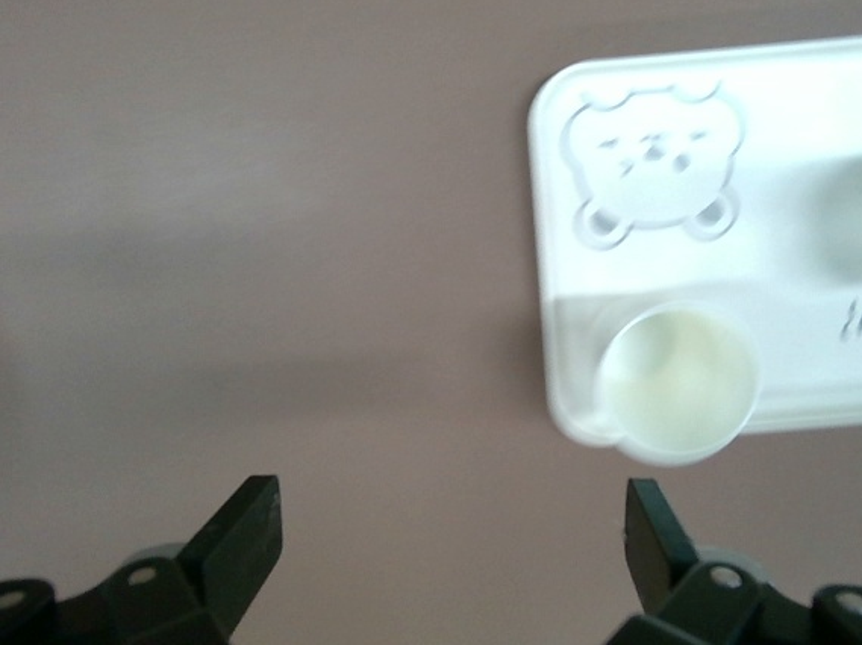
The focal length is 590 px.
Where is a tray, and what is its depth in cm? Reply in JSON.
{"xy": [788, 117], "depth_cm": 33.2}
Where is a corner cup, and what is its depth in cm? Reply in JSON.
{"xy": [680, 386], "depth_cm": 35.9}
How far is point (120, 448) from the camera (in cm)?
37.2
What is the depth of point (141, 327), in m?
0.358
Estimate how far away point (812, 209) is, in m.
0.343
